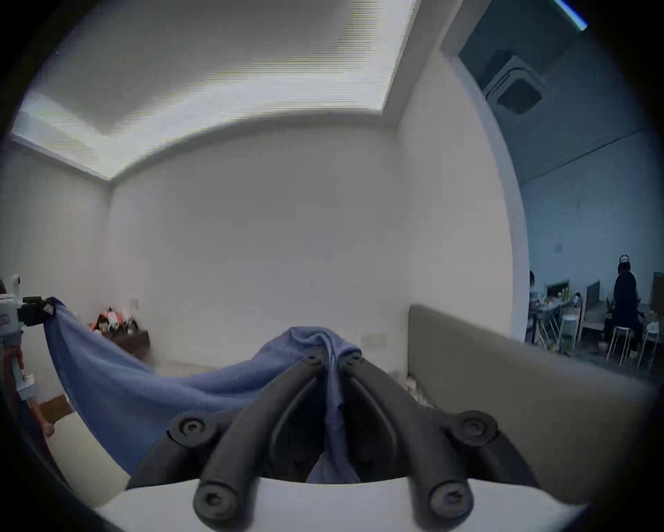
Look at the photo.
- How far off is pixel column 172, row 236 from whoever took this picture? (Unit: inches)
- Maybe 50.3 in.
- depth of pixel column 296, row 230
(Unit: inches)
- 51.3 in.
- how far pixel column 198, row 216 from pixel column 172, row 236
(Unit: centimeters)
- approx 31.0 cm
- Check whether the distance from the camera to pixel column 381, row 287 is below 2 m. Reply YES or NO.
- YES
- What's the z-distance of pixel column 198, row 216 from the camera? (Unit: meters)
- I'd say 1.287 m.
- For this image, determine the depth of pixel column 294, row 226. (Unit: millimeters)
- The depth is 1303 mm.
